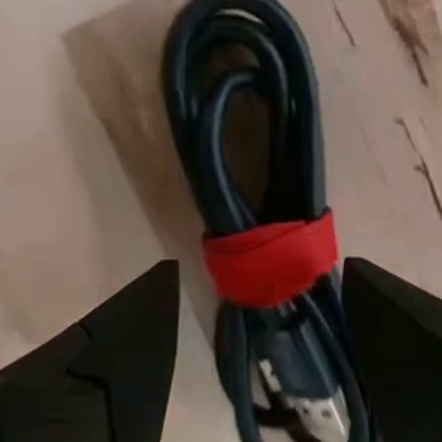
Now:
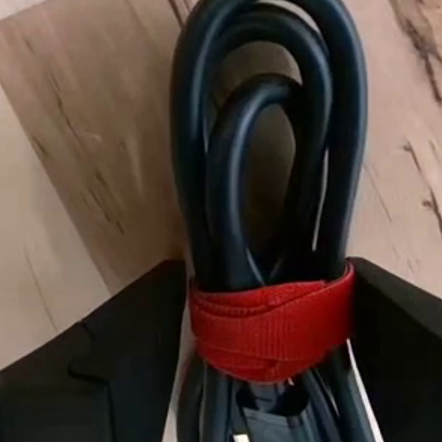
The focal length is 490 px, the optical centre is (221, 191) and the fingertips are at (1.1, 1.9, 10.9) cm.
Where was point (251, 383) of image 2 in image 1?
[258, 309]
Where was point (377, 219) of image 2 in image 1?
[375, 181]
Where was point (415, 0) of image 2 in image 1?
[401, 1]
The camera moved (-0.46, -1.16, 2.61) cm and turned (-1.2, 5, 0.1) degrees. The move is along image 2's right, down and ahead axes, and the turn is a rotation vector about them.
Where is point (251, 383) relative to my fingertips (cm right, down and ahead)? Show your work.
In image 1: (258, 309)
Lens distortion: small
Corrected for the turn = (258, 309) rotated by (1.2, -5, -0.1) degrees = (215, 298)
Parallax in y = 298 - 383 = -85 px
Pixels from centre = 298 - 191 = 107 px
Depth = (focal length * move down - pixels from centre * move ahead) / parallax = (490 * (-1.16) - 107 * 2.61) / (-85) = (-568.4 - 279.27) / (-85) = -847.67 / (-85) = 10.0 cm
Right of the camera = (x - centre x) * depth / focal length = (251 - 221) * 10.0 / 490 = 0.6 cm
Down from the camera = (y - centre y) * depth / focal length = (383 - 191) * 10.0 / 490 = 3.9 cm
From the fingertips = (right, down, depth) - fingertips = (0.6, 3.9, 10.0) - (1.1, 1.9, 10.9) = (-0.5, 2.0, -0.9) cm
Between the fingers? maybe
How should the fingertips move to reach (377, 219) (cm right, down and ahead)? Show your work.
In image 1: (375, 181)
Lens distortion: small
Corrected for the turn = (375, 181) rotated by (1.2, -5, -0.1) degrees = (329, 171)
Parallax in x = 329 - 377 = -48 px
Pixels from centre = 329 - 221 = 108 px
Depth = (focal length * move right - pixels from centre * move ahead) / parallax = (490 * (-0.46) - 108 * 2.61) / (-48) = (-225.4 - 281.88) / (-48) = -507.28 / (-48) = 10.6 cm
Right of the camera = (x - centre x) * depth / focal length = (377 - 221) * 10.6 / 490 = 3.4 cm
Down from the camera = (y - centre y) * depth / focal length = (219 - 191) * 10.6 / 490 = 0.6 cm
From the fingertips = (right, down, depth) - fingertips = (3.4, 0.6, 10.6) - (1.1, 1.9, 10.9) = (2.3, -1.3, -0.3) cm
Between the fingers? maybe
